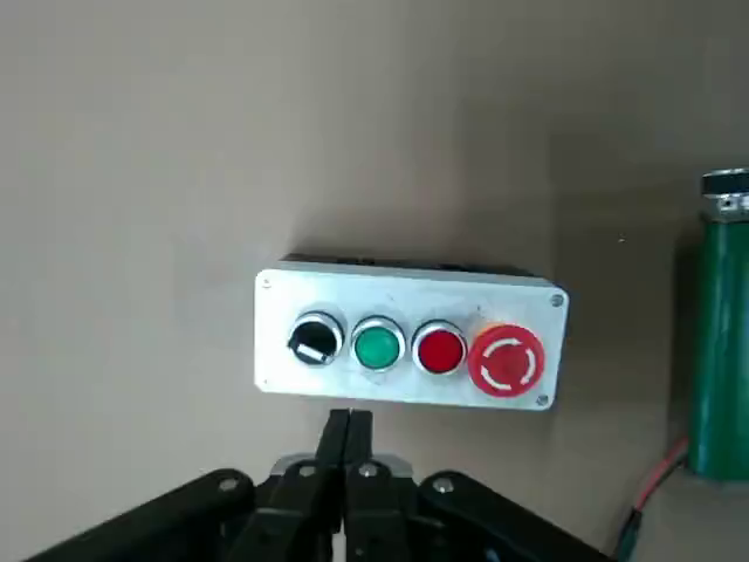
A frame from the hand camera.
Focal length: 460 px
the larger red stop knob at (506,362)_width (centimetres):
3.9
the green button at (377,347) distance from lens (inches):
9.4
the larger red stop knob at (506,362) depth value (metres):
0.228
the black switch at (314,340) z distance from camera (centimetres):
23.8
